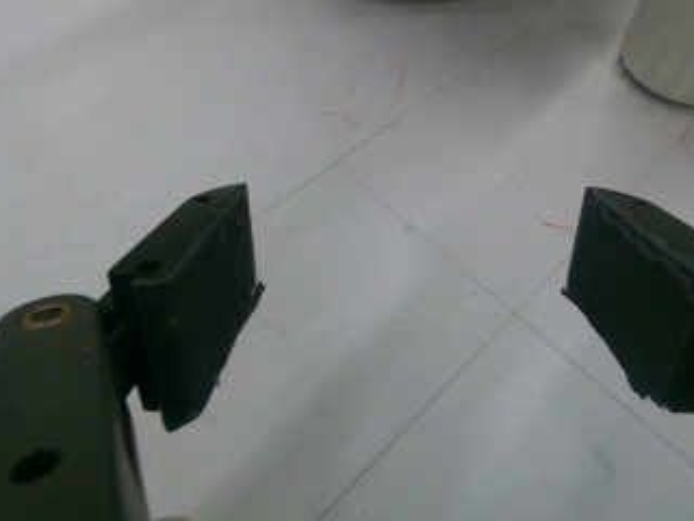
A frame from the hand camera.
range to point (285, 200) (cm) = 18.5
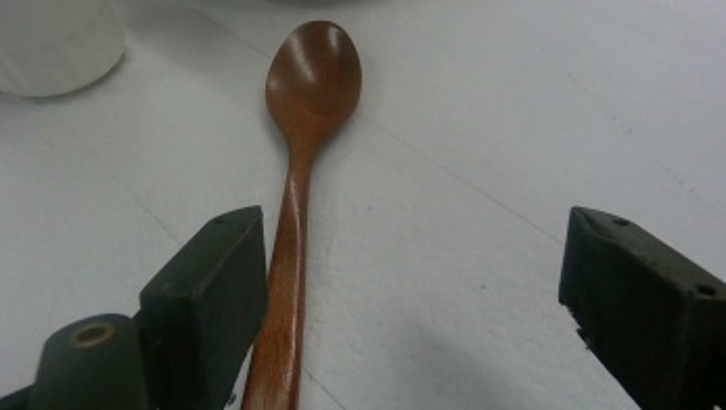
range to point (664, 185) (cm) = 17.9
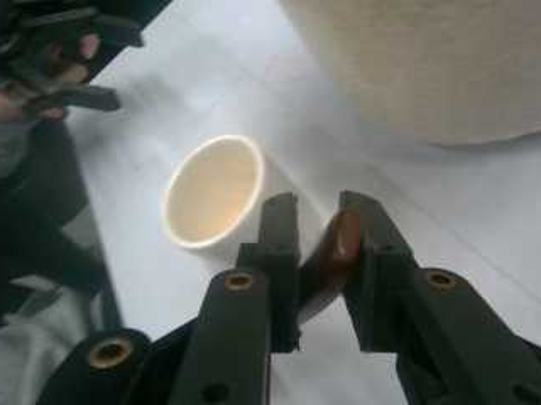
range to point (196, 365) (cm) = 5.1
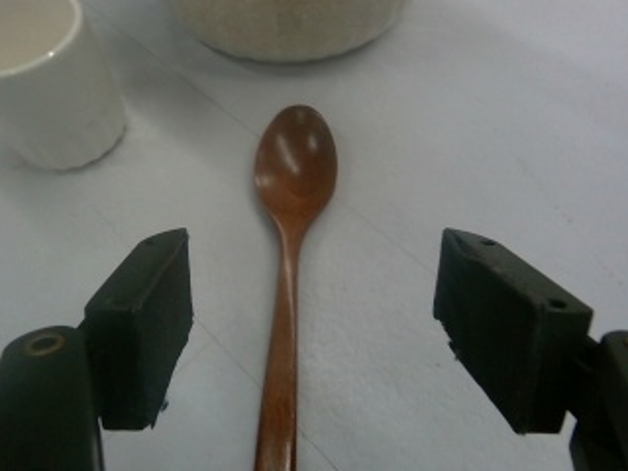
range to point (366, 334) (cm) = 19.1
